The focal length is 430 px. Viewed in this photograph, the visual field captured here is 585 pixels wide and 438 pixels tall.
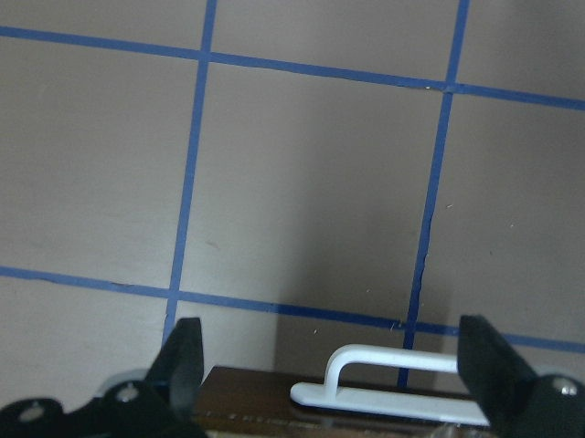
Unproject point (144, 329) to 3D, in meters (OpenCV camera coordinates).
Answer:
(-0.156, 0.113, 0.429)

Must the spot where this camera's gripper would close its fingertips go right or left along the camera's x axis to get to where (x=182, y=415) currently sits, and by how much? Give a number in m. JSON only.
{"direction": "left", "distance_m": 0.043}

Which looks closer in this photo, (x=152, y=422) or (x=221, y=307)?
(x=152, y=422)

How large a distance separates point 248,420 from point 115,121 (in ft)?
1.045

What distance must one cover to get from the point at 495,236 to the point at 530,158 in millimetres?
84

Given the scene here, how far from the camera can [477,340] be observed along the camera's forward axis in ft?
0.418

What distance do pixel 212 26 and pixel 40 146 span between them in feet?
0.684

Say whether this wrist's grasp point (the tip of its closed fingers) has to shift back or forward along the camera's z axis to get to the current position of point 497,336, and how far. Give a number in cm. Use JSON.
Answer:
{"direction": "back", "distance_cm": 3.4}

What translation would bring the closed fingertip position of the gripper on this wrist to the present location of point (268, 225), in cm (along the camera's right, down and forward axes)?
(-4.3, -3.0, 26.5)

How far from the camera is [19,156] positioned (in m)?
0.425

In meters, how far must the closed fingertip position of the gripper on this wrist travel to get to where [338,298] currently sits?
0.271

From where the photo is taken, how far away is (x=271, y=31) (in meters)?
0.418

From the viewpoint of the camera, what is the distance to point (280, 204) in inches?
16.67

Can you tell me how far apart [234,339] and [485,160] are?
0.306 metres

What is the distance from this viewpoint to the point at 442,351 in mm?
427

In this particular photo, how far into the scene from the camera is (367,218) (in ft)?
1.387

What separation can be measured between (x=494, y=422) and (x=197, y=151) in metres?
0.364

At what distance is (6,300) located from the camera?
1.409 feet

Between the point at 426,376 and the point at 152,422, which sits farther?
the point at 426,376

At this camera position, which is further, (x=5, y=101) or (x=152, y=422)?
(x=5, y=101)

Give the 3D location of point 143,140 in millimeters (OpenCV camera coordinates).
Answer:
(-155, -76, 423)

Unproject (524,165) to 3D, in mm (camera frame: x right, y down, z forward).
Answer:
(221, -51, 419)

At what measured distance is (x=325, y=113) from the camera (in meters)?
0.420

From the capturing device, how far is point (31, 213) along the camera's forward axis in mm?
426

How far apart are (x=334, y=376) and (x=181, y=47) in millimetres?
336
